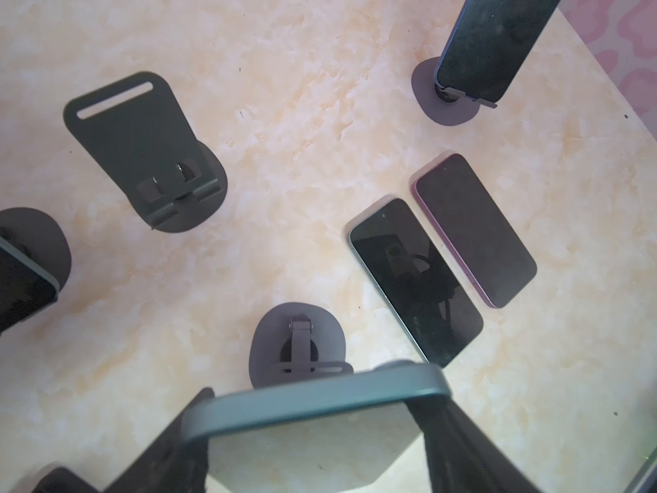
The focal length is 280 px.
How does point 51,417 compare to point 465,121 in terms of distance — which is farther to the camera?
point 465,121

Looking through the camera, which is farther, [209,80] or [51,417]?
[209,80]

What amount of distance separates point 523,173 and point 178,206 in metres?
0.373

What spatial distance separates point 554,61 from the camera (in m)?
0.372

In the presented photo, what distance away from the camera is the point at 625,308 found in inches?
12.48

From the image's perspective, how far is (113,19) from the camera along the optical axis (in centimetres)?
26.5

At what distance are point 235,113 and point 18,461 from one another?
0.308 m

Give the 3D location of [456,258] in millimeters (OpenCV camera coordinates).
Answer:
(129, 11, 285)

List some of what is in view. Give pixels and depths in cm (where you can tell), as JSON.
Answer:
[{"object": "stand", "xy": [297, 342], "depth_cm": 22.6}, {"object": "teal phone", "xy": [301, 448]}]

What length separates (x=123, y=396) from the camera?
208 mm

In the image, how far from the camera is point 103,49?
25.6cm

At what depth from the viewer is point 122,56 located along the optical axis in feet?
0.850

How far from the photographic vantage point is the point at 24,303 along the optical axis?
0.577 ft

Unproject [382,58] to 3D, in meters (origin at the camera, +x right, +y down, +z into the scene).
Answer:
(0.062, -0.202, 0.319)

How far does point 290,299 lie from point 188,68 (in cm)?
23.7

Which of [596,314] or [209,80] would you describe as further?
[596,314]

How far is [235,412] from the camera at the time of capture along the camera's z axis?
62 millimetres

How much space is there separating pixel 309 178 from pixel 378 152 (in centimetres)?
8.2
